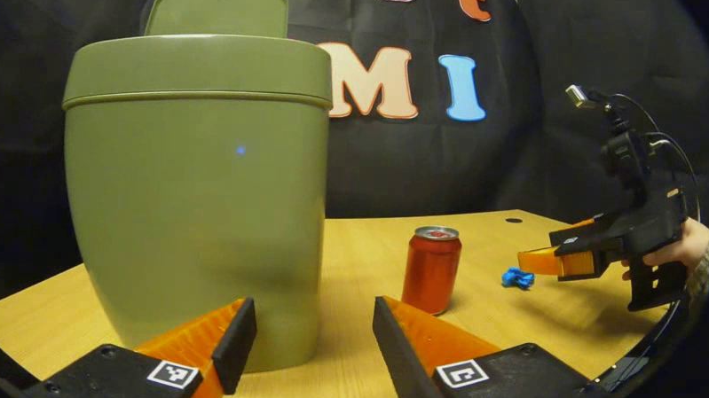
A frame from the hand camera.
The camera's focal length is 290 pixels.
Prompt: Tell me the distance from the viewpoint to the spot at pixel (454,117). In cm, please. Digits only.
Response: 87.1

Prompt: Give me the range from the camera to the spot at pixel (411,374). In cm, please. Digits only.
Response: 8.0

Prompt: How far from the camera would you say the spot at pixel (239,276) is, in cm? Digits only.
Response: 16.8

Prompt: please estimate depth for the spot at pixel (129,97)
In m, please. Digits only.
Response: 0.114

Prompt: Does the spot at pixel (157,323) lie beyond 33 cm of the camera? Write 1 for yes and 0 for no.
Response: 0

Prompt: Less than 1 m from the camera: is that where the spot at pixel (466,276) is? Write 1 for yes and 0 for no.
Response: 1

